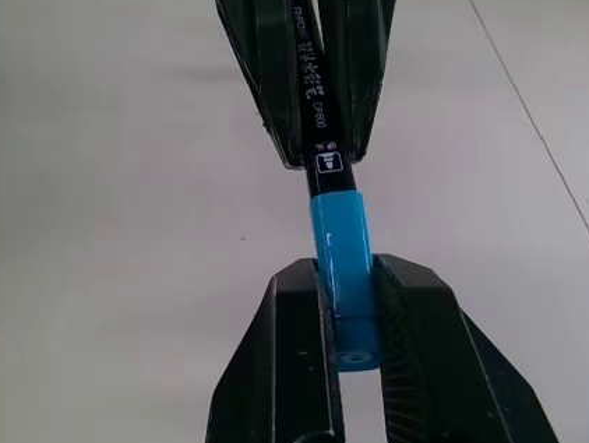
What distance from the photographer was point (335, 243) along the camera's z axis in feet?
0.322

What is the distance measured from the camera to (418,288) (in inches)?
3.10

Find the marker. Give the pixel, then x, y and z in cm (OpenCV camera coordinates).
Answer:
[307,74], at (0.3, -3.0, 11.5)

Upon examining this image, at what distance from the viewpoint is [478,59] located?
353mm

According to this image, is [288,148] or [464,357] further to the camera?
[288,148]

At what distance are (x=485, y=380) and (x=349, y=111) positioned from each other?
0.064m

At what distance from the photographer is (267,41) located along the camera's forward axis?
105mm

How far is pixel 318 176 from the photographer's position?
10.6 centimetres

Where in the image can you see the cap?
(337, 248)

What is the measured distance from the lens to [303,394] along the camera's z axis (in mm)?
63

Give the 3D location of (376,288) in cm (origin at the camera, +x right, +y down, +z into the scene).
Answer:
(1.4, 1.1, 9.4)

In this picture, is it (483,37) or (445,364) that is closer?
(445,364)

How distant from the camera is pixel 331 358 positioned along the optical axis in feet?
0.229

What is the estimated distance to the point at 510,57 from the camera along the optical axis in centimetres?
36.4

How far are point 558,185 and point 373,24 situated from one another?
23.1 cm

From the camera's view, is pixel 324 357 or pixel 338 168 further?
pixel 338 168

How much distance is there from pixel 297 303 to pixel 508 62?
1.093ft

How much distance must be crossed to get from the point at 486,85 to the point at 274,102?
0.268 m

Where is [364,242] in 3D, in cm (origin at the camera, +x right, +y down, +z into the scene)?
(1.2, 0.4, 9.8)
